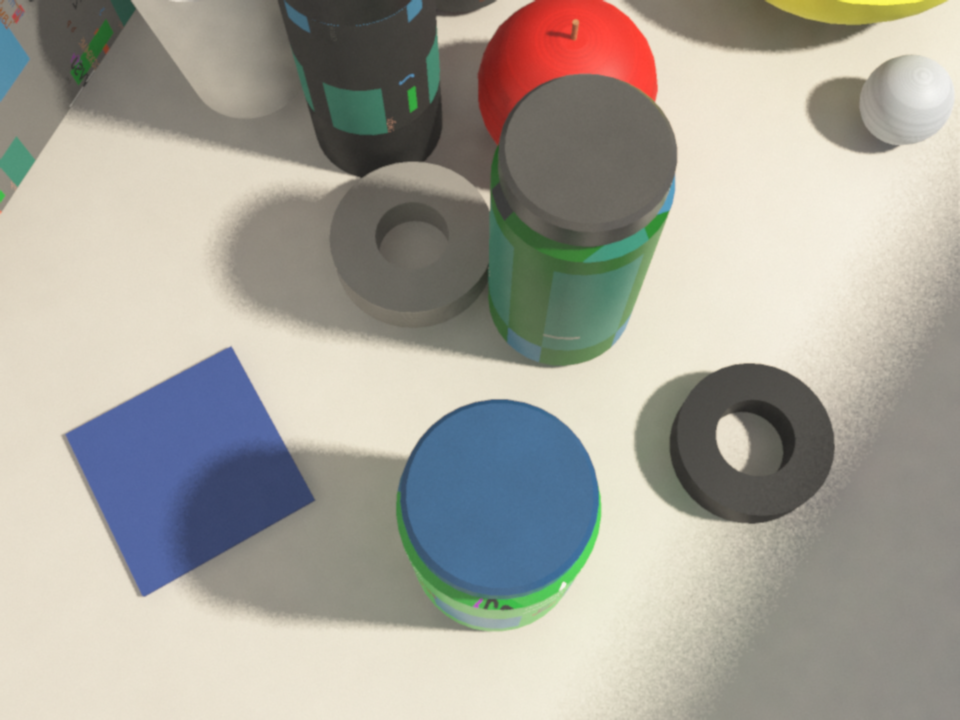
(1) Which sits further from the lens, the tile at pixel (188, 470) or the jar at pixel (576, 214)? Tell me briefly.
Solution: My answer is the tile.
(2) Is the roll of tape at pixel (791, 424)'s width under 10 cm? Yes or no?
Solution: Yes
(3) Can you measure the roll of tape at pixel (791, 424) to the tile at pixel (188, 470)? Measure in cm. A rough figure will do. Tell me briefly.
Solution: Straight line: 25 cm.
